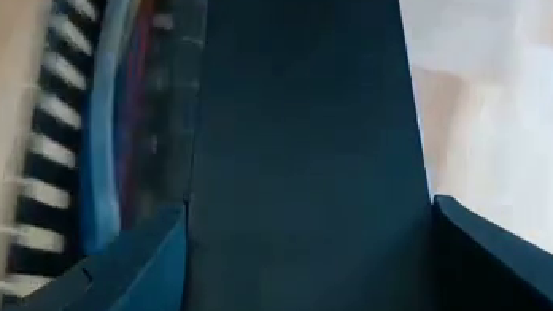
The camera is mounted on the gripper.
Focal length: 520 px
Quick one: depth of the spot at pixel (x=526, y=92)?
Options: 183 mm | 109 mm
183 mm
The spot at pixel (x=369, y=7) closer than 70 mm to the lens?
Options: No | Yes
No
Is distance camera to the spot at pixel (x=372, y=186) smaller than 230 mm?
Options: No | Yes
Yes
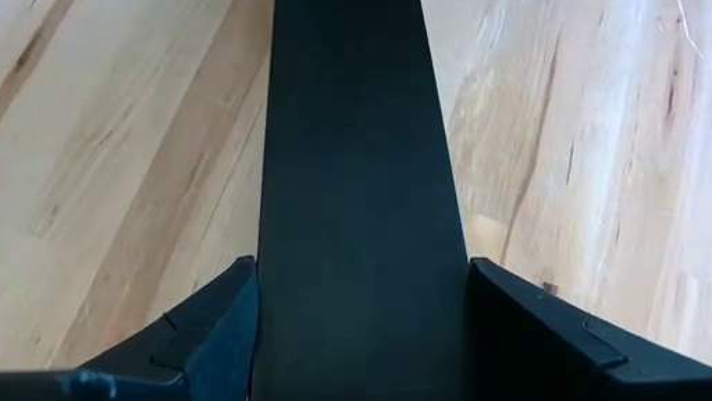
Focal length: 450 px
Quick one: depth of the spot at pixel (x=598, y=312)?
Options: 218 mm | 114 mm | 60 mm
218 mm
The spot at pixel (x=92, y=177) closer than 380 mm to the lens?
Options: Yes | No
Yes
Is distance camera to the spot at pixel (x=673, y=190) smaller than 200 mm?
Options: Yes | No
No
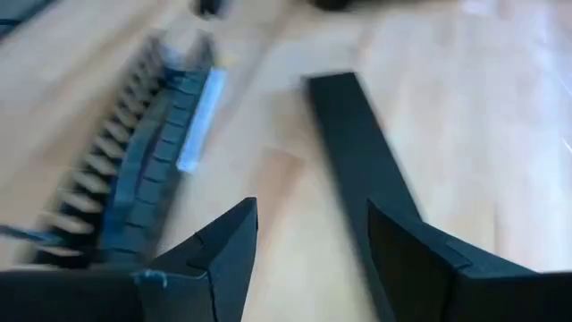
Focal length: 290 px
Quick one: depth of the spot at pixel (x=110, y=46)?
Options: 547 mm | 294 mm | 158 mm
294 mm
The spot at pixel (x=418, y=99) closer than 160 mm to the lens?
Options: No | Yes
No
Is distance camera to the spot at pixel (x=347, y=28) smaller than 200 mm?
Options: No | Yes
No
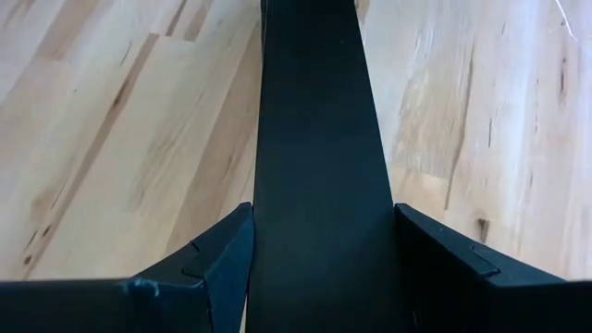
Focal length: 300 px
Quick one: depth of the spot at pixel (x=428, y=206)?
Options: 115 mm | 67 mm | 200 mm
200 mm
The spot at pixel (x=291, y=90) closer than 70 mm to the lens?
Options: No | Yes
No
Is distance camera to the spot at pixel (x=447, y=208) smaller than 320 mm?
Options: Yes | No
Yes
